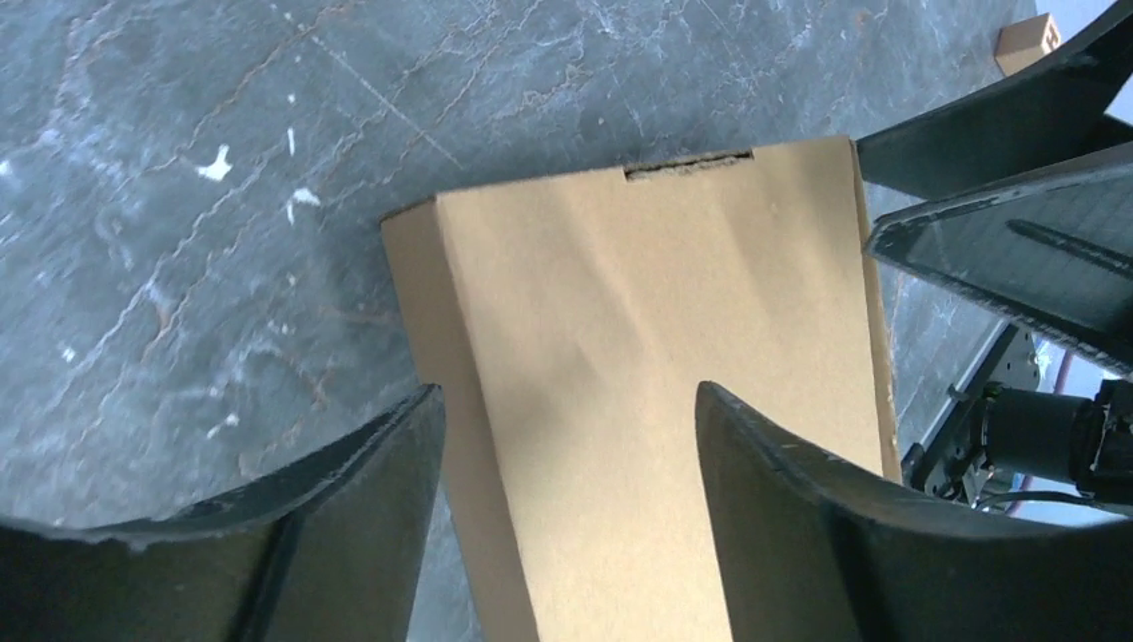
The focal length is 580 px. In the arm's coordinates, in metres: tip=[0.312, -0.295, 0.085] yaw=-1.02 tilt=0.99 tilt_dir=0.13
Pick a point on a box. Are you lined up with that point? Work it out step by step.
Box: pixel (607, 286)
Where the gripper would land if lowered straight down: (541, 389)
Gap right in the picture ≈ 0.022 m
Gap up in the picture ≈ 0.029 m
Picture right, in the arm's axes = (cos(yaw), sin(yaw)) = (cos(-1.02), sin(-1.02)) = (0.523, -0.852)
Picture up, in the arm's axes = (-sin(yaw), cos(yaw)) = (0.852, 0.523)
Move = gap right × picture right + gap up × picture up = 0.022 × (0.523, -0.852) + 0.029 × (0.852, 0.523) = (0.036, -0.004) m
Goal = tip + move = (0.312, -0.295) + (0.036, -0.004) = (0.348, -0.299) m
Distance to move = √(0.036² + (-0.004)²) = 0.036 m
Lined up (within 0.02 m)? 0.036 ≥ 0.02, so no
